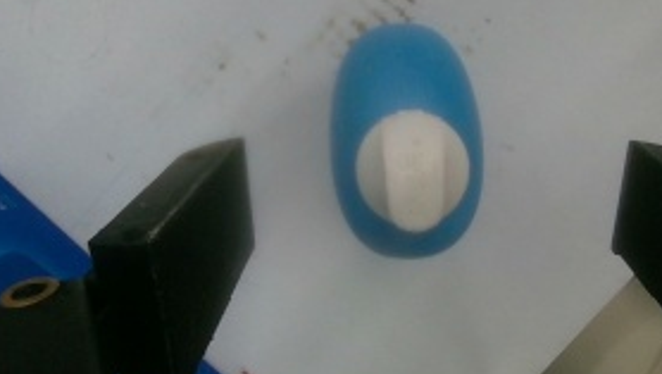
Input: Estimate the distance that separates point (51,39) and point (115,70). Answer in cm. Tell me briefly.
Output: Roughly 4.5 cm in a straight line.
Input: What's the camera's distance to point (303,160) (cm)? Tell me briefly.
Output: Around 33.9 cm.
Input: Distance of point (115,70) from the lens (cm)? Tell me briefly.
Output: 34.2 cm.
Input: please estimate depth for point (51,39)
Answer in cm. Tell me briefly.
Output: That's 34.3 cm.
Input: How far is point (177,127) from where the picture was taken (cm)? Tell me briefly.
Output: The camera is 34.3 cm from point (177,127).
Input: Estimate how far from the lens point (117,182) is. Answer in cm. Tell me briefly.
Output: I'd estimate 35.2 cm.
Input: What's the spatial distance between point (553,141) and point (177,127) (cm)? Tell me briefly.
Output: ~24.4 cm
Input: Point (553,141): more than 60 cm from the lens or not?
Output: no
